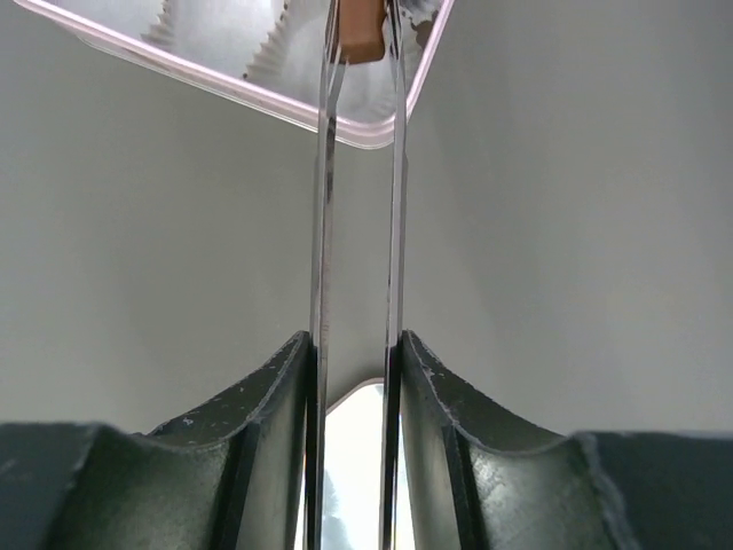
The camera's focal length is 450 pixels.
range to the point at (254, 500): 0.07 m
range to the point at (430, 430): 0.08 m
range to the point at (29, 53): 0.23 m
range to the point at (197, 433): 0.07 m
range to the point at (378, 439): 0.25 m
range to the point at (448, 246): 0.24 m
